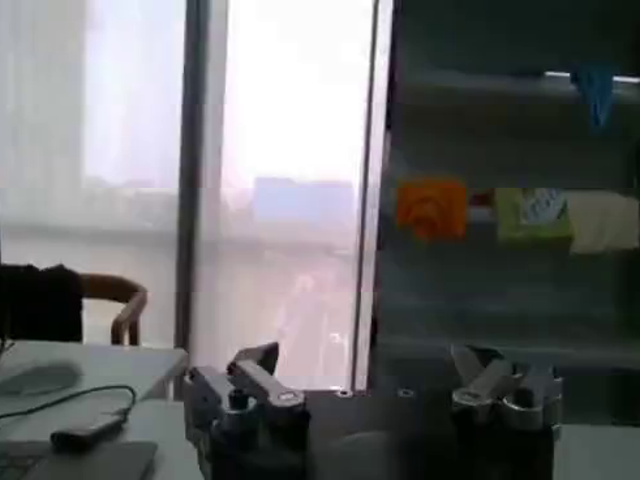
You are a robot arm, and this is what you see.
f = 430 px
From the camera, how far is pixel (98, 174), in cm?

177.5 cm

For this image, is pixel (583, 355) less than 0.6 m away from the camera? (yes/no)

no

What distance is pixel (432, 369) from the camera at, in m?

1.456 m

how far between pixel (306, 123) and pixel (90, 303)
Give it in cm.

110.1 cm

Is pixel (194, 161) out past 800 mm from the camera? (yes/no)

yes

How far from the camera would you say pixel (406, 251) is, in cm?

146.8 cm

